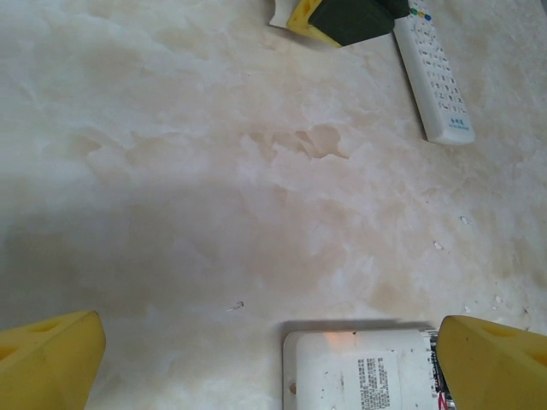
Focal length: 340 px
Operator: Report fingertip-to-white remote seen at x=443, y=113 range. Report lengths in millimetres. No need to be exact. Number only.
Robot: 269
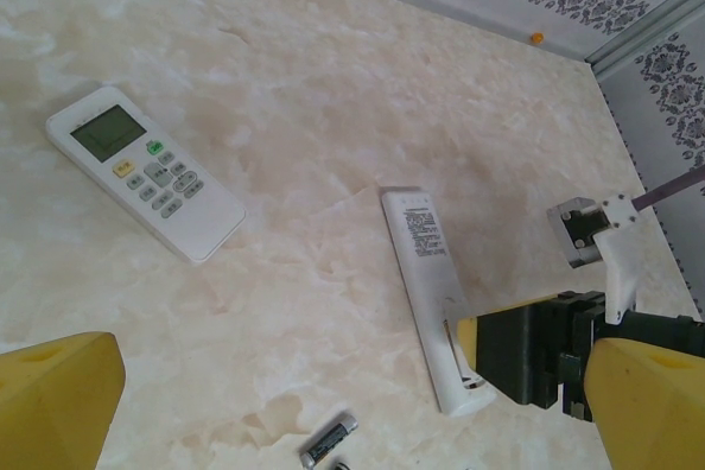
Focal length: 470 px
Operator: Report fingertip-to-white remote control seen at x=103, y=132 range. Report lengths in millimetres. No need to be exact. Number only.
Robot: 270
